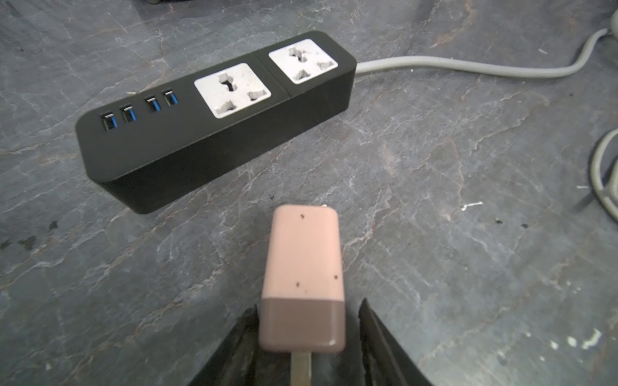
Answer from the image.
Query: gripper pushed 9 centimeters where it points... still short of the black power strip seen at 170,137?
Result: No
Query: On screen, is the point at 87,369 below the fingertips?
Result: Yes
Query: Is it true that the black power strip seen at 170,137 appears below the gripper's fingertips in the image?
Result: No
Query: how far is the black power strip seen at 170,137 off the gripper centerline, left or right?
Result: 0.068 meters to the left
